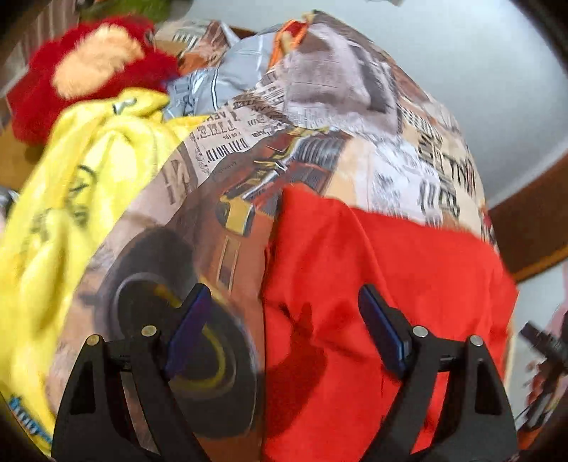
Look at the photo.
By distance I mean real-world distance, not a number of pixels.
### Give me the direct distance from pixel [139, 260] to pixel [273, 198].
5.9 inches

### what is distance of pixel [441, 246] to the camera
8.4 inches

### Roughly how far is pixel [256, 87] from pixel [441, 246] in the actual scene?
13.1 inches

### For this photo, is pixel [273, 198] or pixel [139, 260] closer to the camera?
pixel [139, 260]

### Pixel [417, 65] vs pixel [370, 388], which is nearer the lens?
pixel [370, 388]

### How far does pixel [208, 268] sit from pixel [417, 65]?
56.1 inches

